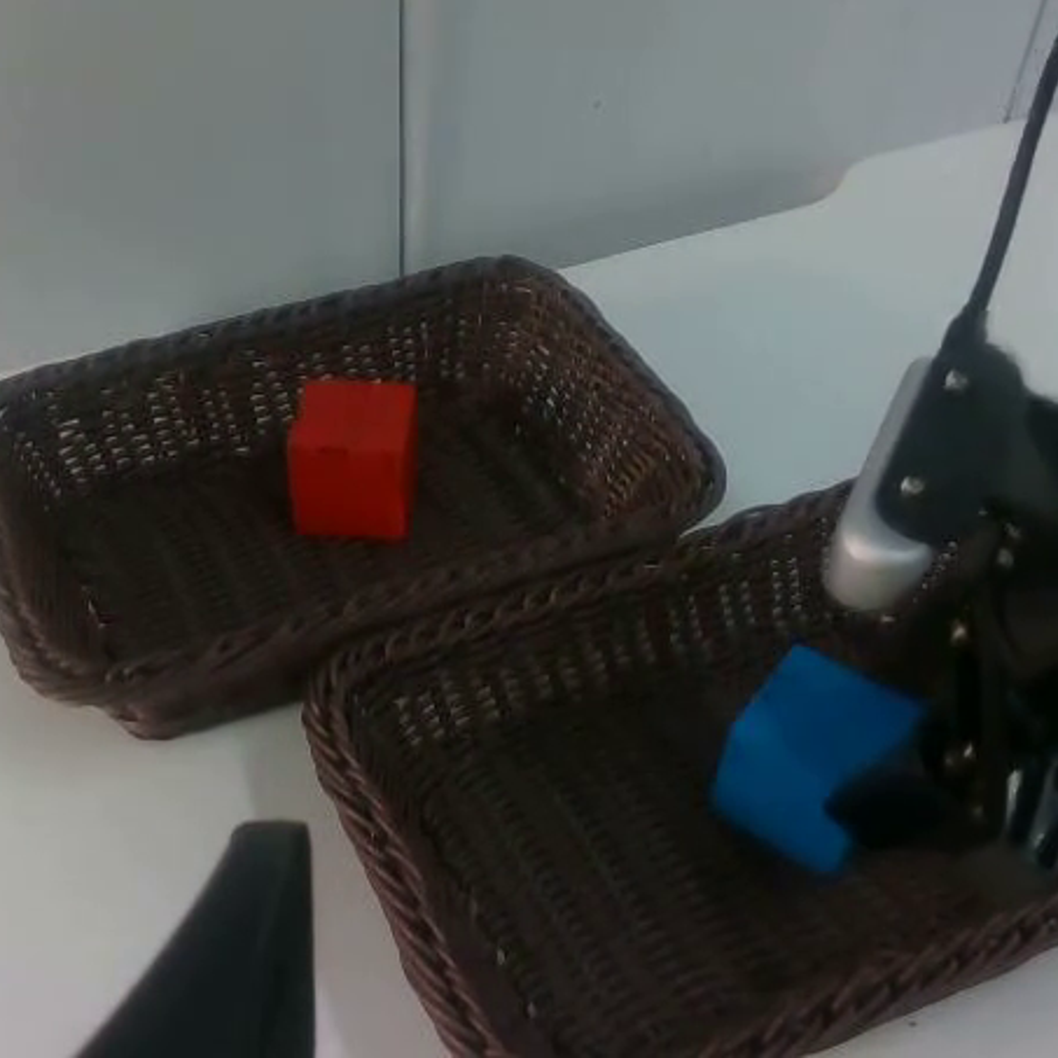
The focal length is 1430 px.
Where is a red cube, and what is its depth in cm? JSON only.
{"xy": [351, 444], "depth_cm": 58.0}
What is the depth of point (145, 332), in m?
0.741
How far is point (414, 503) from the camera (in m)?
0.633
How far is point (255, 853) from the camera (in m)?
0.134
